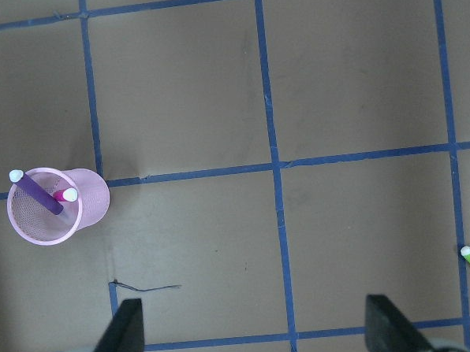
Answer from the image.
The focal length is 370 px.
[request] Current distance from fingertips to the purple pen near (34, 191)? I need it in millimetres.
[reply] Approximately 347 millimetres.
